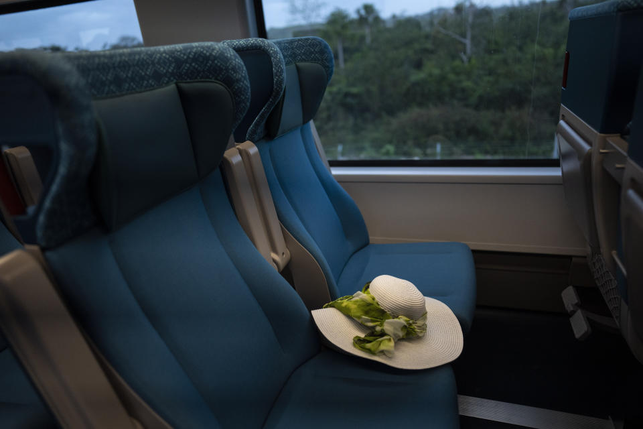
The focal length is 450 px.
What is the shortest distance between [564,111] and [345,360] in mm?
1122

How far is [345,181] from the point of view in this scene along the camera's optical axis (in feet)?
7.32

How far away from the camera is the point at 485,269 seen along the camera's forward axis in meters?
2.07

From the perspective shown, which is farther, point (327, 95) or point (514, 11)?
point (327, 95)

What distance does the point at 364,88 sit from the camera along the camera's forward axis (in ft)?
7.48

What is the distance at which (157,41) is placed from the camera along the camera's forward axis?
2312 mm

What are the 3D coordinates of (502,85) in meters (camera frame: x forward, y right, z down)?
(2.04, 0.83, -0.59)

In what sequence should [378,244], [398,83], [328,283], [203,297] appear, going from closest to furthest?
[203,297] → [328,283] → [378,244] → [398,83]

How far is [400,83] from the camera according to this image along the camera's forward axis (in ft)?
7.21

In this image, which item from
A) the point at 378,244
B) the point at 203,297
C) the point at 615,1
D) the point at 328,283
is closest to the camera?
the point at 203,297

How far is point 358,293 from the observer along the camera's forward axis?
1.21 meters

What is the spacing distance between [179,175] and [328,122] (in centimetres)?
167

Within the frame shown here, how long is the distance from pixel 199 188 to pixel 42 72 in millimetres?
466

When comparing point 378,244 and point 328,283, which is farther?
point 378,244

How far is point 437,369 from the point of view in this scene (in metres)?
1.07

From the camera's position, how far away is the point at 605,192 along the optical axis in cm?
116

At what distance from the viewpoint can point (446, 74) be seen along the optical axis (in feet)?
6.89

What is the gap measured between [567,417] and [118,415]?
4.66 feet

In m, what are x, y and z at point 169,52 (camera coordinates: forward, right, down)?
(0.80, -0.27, -0.29)

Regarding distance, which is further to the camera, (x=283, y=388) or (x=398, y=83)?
(x=398, y=83)

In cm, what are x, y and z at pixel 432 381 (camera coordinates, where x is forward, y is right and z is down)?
(103, 26, 39)

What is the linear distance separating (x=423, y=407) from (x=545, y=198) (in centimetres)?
133

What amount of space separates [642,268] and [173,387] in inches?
35.5
